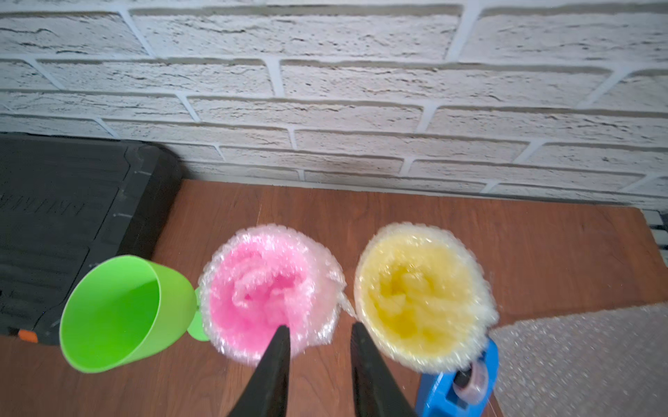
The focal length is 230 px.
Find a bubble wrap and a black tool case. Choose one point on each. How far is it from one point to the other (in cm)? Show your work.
Bubble wrap: pixel (272, 280), depth ~ 19.9 cm
Black tool case: pixel (89, 193), depth ~ 35.9 cm
Difference in the image plane ~ 32.6 cm
Depth difference = 35.9 - 19.9 = 16.0 cm
Straight-line distance = sqrt(difference in the image plane**2 + depth difference**2) = sqrt(32.6**2 + 16.0**2) = 36.3 cm
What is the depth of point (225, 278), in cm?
18.9
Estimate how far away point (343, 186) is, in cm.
43.5
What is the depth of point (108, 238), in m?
0.324
